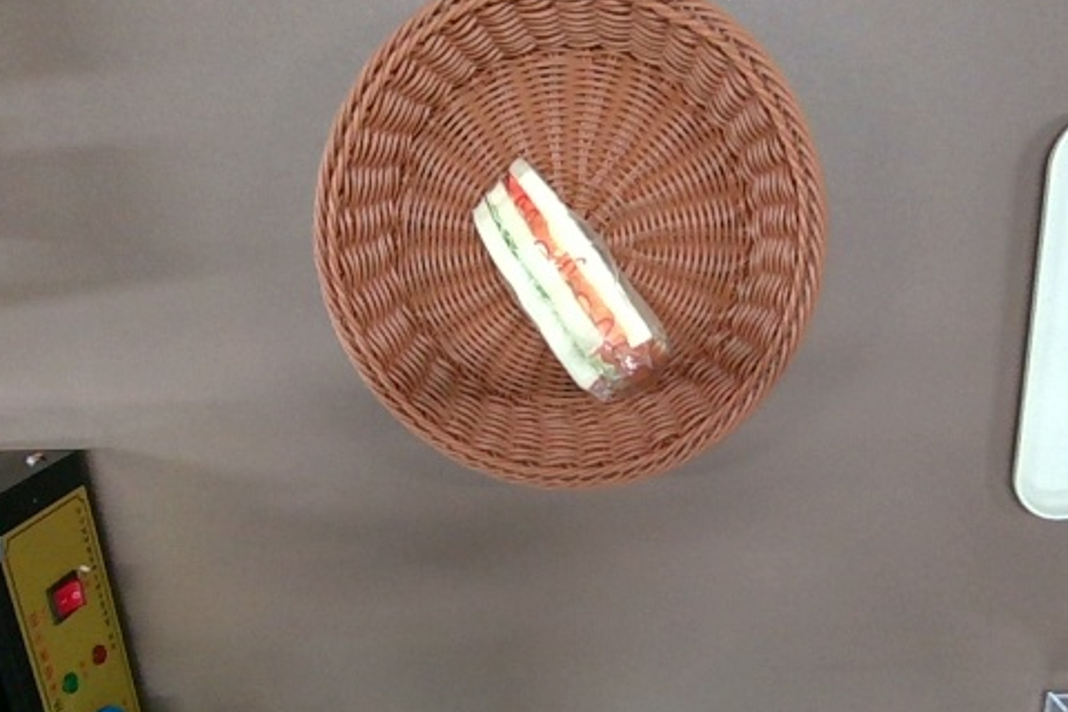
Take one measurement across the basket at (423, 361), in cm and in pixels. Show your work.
Real size ~ 29.0 cm
Opposite edges: (314, 223), (826, 223)
Apparent size = 826 - 314 = 512 px
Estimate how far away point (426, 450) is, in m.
0.60
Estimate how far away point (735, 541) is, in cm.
61.7
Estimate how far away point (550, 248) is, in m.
0.47
